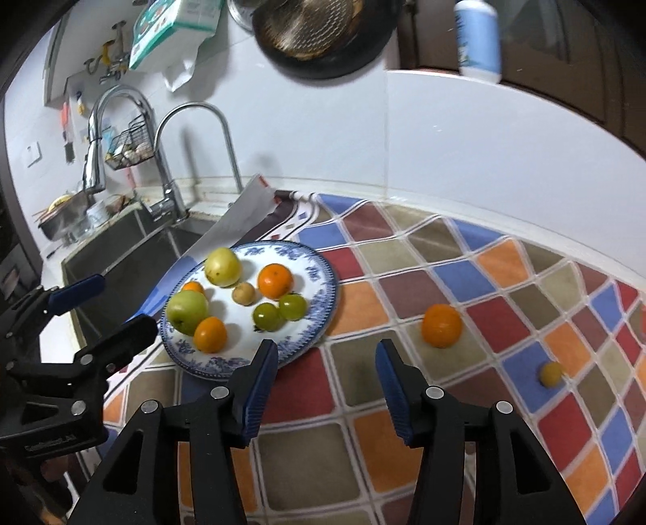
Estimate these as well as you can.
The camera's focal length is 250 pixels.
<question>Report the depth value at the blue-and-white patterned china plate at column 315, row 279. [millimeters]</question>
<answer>Roughly 289 millimeters</answer>
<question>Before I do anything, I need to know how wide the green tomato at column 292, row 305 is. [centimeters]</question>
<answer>Roughly 2.9 centimeters</answer>
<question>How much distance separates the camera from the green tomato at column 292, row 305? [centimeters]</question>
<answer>Roughly 24.2 centimeters</answer>
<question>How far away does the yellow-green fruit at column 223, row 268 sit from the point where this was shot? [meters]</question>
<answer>Roughly 0.277 meters</answer>
